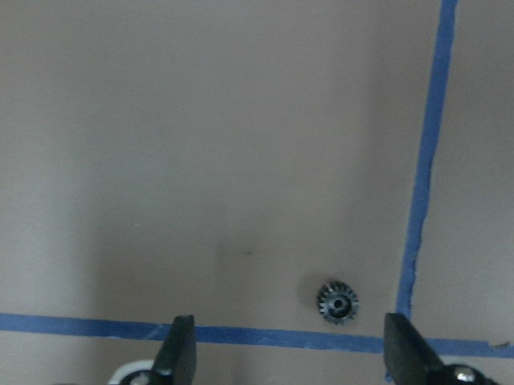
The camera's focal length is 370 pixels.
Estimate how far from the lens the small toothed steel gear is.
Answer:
Approx. 210 mm
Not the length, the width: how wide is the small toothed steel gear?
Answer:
Approx. 25 mm
